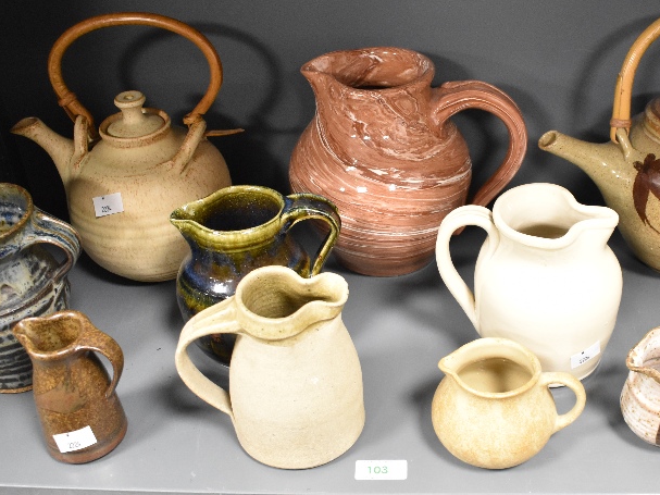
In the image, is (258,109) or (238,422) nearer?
(238,422)

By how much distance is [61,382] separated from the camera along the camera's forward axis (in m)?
0.88

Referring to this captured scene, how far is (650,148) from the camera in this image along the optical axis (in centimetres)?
98

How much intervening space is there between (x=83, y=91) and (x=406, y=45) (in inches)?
20.1

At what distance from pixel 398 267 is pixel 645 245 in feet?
1.14

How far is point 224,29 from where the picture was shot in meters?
1.17

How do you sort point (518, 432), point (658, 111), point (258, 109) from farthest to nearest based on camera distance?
point (258, 109), point (658, 111), point (518, 432)

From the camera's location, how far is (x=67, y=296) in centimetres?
104

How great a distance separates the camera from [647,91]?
45.4 inches

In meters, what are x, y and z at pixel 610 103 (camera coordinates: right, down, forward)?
(0.44, -0.22, 1.17)

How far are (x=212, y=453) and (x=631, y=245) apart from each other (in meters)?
0.63

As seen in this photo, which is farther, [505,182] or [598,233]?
[505,182]

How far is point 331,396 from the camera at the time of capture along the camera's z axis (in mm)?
839

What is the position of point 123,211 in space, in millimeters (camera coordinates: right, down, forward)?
(-274, -48, 1070)

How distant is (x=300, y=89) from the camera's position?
1217 mm

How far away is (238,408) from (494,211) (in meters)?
0.37

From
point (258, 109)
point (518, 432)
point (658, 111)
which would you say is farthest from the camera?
point (258, 109)

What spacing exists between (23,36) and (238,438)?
71 centimetres

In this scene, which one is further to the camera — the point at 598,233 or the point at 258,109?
the point at 258,109

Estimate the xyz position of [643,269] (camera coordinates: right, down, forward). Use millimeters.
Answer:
(467, 33, 1123)

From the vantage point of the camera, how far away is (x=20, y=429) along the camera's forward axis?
0.98 meters

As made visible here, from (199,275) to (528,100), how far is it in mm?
577

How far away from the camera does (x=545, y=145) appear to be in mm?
1027
